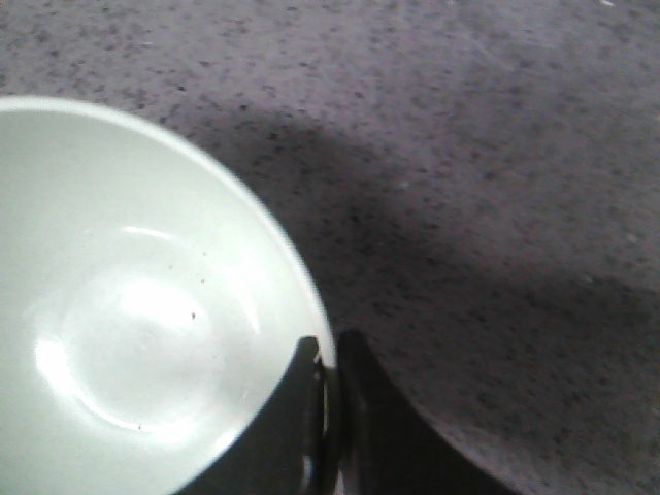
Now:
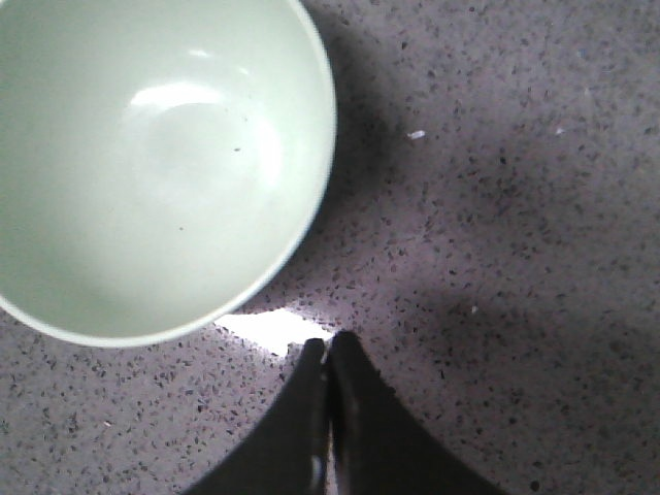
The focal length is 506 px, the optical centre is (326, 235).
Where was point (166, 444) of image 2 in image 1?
out of view
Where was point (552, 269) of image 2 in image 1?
[410, 325]
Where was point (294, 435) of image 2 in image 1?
on the gripper
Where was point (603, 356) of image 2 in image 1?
[466, 406]
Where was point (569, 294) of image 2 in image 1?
[429, 348]
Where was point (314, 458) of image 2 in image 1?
on the gripper
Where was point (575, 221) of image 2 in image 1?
[428, 275]
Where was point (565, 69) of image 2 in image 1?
[404, 123]
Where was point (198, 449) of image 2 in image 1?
out of view
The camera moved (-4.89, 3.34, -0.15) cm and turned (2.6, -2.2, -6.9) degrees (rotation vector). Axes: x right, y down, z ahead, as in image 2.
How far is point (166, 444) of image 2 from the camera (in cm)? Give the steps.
Match in image 1: out of view, so can't triangulate
Estimated depth ≈ 20.2 cm
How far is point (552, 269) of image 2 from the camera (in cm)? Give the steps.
Match in image 1: (410, 325)
Lens distortion: small
Corrected for the turn = (410, 325) rotated by (-2.6, 2.2, 6.9) degrees = (418, 360)
Shift in x = 418 - 552 = -134 px
Pixels from centre = 418 - 326 = 92 px
Depth = (focal length * move right - pixels from centre * move ahead) / shift = (506 * (-4.89) - 92 * (-0.15)) / (-134) = (-2474.34 - (-13.8)) / (-134) = -2460.54 / (-134) = 18.4 cm
